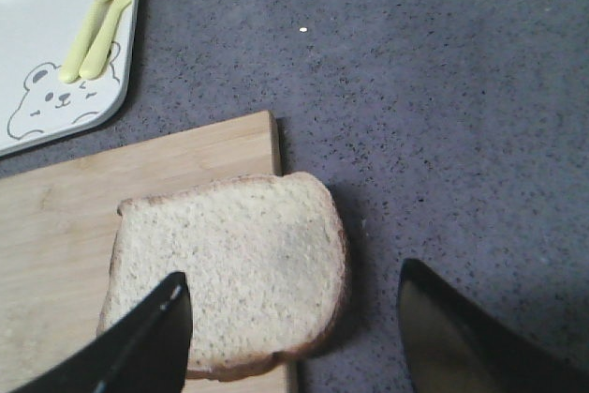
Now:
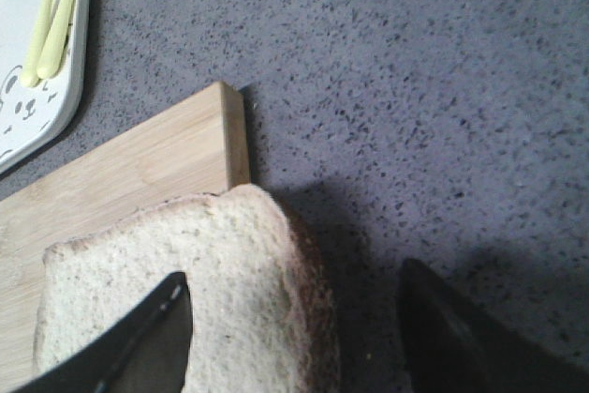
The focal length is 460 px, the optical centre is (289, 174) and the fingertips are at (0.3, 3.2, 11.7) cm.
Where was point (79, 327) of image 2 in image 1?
[158, 254]
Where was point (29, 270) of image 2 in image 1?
[79, 222]
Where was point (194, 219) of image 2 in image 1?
[261, 189]
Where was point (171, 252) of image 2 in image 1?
[242, 208]
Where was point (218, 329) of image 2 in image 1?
[280, 252]
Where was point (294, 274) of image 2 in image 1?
[335, 223]
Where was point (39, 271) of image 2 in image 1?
[93, 222]
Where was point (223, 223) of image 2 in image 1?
[284, 193]
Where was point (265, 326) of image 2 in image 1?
[314, 251]
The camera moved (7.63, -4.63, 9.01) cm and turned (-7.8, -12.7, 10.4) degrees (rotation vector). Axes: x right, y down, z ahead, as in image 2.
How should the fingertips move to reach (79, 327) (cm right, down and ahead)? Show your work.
Match in image 1: (158, 254)
Lens distortion: small
Without the rotation = (158, 254) rotated by (7.8, 12.7, -10.4) degrees = (274, 201)
Shift in x = 274 - 79 = 195 px
Pixels from centre = 274 - 289 = -15 px
Depth = (focal length · move right - pixels from centre · move ahead) / shift = (460 · 7.63 - (-15) · 9.01) / 195 = (3509.8 - (-135.15)) / 195 = 3644.95 / 195 = 18.7 cm
Right of the camera = (x - centre x) · depth / focal length = (79 - 289) · 18.7 / 460 = -8.5 cm
Down from the camera = (y - centre y) · depth / focal length = (327 - 174) · 18.7 / 460 = 6.2 cm
Offset = (right, down, depth) - fingertips = (-8.5, 6.2, 18.7) - (0.3, 3.2, 11.7) = (-8.8, 3.0, 7.0) cm
Is that point where the fingertips would close? no
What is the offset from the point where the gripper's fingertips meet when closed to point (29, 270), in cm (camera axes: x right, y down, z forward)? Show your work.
Match in image 1: (79, 222)
Lens distortion: small
Without the rotation = (79, 222) rotated by (7.8, 12.7, -10.4) degrees = (199, 184)
Shift in x = 199 - 29 = 170 px
Pixels from centre = 199 - 289 = -90 px
Depth = (focal length · move right - pixels from centre · move ahead) / shift = (460 · 7.63 - (-90) · 9.01) / 170 = (3509.8 - (-810.9)) / 170 = 4320.7 / 170 = 25.4 cm
Right of the camera ≈ -14.2 cm
Down from the camera ≈ 5.3 cm
Offset = (right, down, depth) - fingertips = (-14.2, 5.3, 25.4) - (0.3, 3.2, 11.7) = (-14.5, 2.1, 13.7) cm
Is that point where the fingertips would close? no
